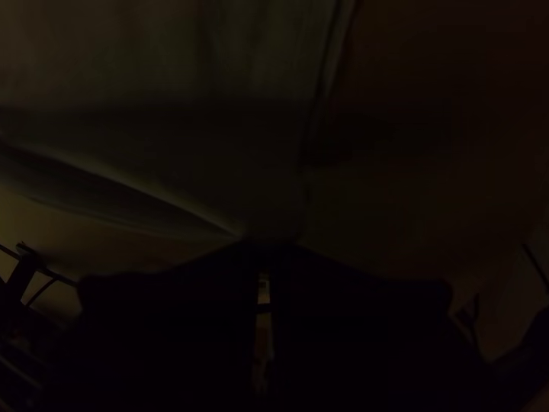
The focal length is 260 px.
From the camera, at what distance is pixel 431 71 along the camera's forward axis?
10.2 centimetres

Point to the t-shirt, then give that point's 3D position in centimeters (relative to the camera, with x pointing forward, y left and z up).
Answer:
[151, 136], at (10.5, 5.5, 3.0)

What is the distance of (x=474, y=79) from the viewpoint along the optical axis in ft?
0.334

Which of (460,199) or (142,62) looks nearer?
(142,62)

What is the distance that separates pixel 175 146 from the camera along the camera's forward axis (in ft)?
0.356

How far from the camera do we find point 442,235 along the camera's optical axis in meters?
0.183

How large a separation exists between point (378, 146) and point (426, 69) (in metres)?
0.050

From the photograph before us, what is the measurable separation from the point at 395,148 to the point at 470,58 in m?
0.071

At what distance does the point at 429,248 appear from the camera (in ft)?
0.634

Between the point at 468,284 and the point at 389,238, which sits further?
the point at 468,284

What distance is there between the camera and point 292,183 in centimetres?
12.3

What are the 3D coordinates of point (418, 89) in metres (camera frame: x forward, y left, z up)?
(0.109, -0.074, 0.057)

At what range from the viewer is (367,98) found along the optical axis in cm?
11.4

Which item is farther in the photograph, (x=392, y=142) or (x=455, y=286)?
(x=455, y=286)

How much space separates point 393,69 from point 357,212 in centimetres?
9.1

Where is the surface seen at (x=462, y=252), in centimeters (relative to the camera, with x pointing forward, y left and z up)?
(20.3, -18.1, -5.1)

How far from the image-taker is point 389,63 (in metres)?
0.102
